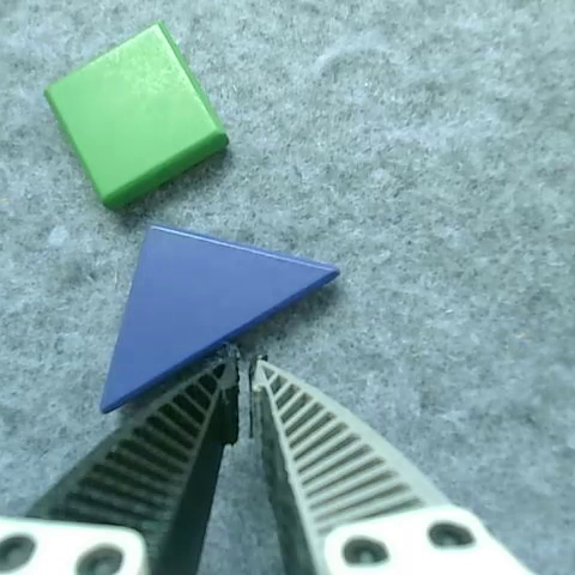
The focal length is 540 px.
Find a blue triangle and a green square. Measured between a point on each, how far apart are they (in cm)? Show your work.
Blue triangle: pixel (199, 307), depth ≈ 12.7 cm
Green square: pixel (134, 110), depth ≈ 13.4 cm
Gap in the image plane ≈ 5.1 cm
Depth gap = 13.4 − 12.7 = 0.7 cm
Total distance = √(gap in the image plane² + depth gap²) = √(5.1² + 0.7²) = 5.1 cm
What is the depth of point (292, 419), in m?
0.100
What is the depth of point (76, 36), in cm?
14.8
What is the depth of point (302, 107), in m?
0.140
